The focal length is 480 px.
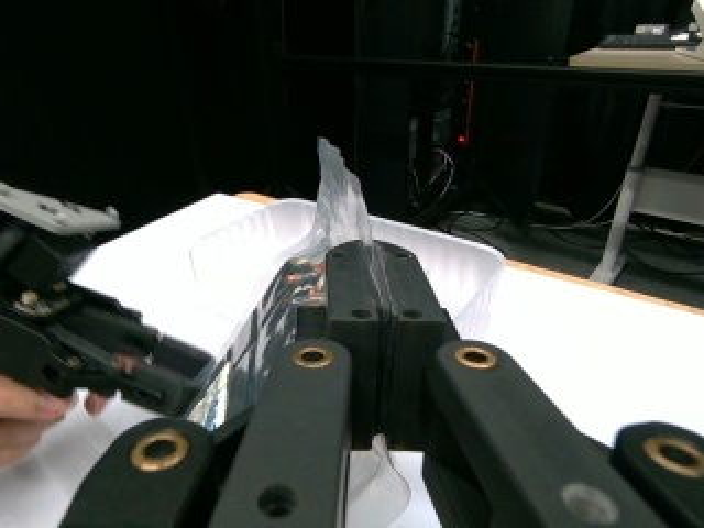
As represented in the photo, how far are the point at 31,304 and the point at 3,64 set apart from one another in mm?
1010

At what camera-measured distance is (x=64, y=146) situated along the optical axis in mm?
1073

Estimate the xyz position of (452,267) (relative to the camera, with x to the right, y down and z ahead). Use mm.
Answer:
(81, 3, 395)

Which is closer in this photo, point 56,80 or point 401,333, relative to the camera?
point 401,333

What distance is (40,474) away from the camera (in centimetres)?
31.4

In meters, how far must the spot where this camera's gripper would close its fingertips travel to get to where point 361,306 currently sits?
0.027

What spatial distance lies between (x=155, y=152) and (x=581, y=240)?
1.622 m

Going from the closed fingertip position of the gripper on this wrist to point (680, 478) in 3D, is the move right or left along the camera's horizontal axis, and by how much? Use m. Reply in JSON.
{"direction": "right", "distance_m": 0.033}

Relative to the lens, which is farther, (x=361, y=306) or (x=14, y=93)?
(x=14, y=93)

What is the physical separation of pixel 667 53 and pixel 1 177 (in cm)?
149.6

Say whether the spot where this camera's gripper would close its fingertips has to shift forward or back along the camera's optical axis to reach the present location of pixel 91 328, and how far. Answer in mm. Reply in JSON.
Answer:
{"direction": "forward", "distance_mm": 163}

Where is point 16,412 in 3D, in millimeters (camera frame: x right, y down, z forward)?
(-172, 76, 235)

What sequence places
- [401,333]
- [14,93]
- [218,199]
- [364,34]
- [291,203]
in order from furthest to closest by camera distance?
[364,34] > [14,93] > [218,199] > [291,203] > [401,333]

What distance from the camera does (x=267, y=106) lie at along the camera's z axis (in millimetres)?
1487

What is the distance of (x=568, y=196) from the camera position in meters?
2.102

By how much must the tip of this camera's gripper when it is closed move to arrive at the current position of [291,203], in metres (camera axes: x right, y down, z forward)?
(-0.062, -0.066, 0.355)

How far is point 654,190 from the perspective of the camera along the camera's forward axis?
1523mm

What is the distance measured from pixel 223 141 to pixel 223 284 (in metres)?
1.075

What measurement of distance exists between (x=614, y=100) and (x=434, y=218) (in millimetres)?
792

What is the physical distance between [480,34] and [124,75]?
143.9 centimetres

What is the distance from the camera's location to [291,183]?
1672 mm

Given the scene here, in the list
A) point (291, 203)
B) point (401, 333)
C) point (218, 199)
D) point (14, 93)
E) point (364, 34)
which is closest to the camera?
point (401, 333)

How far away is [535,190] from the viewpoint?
1695mm

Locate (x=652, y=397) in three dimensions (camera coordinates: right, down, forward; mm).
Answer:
(217, 96, 357)

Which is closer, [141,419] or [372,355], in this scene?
[372,355]

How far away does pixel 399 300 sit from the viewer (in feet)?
0.286

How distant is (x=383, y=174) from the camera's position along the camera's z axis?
1809mm
